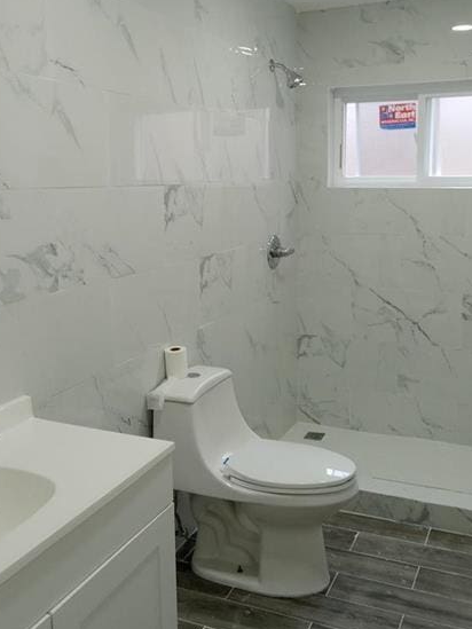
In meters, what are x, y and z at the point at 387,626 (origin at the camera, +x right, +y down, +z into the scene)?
(0.51, 1.04, 2.28)

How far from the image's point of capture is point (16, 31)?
66.1 inches

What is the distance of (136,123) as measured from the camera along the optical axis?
7.19 feet

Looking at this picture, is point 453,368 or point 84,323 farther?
point 453,368

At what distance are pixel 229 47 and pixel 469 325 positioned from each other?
1.81m

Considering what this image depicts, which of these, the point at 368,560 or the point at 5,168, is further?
the point at 368,560

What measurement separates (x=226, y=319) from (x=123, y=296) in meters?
0.77

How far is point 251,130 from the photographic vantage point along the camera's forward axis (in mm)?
2986

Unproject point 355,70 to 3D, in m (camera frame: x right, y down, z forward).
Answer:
(0.62, -1.27, 3.34)

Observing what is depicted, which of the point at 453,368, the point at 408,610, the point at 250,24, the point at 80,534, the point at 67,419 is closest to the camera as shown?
the point at 80,534

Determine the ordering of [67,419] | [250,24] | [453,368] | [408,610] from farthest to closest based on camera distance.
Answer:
[453,368]
[250,24]
[408,610]
[67,419]

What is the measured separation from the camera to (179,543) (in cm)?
271

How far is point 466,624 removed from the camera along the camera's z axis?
2278mm

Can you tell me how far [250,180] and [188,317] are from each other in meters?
0.79

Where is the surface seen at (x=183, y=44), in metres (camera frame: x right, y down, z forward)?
(-0.20, -1.02, 2.42)

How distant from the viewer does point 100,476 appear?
1.51m

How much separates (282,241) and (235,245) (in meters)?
0.55

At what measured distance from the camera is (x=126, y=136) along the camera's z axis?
2147 millimetres

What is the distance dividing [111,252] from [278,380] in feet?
5.31

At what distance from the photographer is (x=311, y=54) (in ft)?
11.2

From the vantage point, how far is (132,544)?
1576 millimetres

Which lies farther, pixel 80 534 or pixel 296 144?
pixel 296 144

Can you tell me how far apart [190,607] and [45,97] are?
177cm
